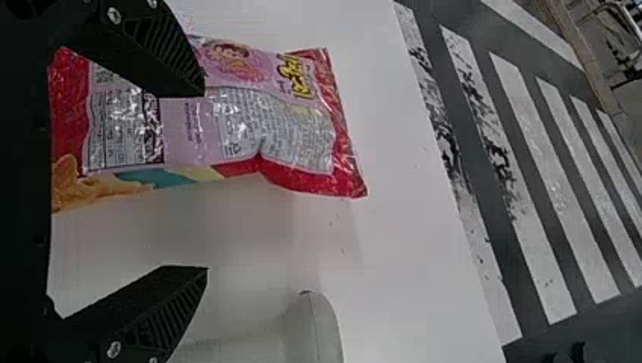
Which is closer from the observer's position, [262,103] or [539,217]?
[262,103]

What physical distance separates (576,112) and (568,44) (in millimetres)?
2199

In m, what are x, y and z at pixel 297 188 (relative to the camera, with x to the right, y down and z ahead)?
(-0.022, 0.006, 0.256)

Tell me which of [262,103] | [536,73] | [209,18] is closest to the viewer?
[262,103]

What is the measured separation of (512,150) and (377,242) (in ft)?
8.41

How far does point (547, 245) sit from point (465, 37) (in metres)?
1.84

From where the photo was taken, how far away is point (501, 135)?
2502 millimetres

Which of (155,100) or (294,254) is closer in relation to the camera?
(155,100)

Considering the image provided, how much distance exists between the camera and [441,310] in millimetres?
367

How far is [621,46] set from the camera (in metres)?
7.74

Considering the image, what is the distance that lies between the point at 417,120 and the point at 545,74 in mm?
4341

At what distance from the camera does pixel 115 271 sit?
0.22 m

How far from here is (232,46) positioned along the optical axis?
28.1cm

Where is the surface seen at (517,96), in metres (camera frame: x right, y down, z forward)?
(1.767, -0.780, 3.024)

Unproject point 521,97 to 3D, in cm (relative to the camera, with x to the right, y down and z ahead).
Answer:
(184.4, -78.1, 308.2)

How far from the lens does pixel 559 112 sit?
3584mm

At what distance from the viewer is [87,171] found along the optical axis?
7.25 inches

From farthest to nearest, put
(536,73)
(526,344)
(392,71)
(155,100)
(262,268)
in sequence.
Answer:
(536,73) > (526,344) > (392,71) > (262,268) > (155,100)

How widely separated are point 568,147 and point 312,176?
393.0cm

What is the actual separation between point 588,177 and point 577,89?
1878mm

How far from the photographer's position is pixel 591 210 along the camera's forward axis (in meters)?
2.95

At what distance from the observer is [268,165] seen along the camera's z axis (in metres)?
0.23

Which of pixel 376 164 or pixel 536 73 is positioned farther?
pixel 536 73
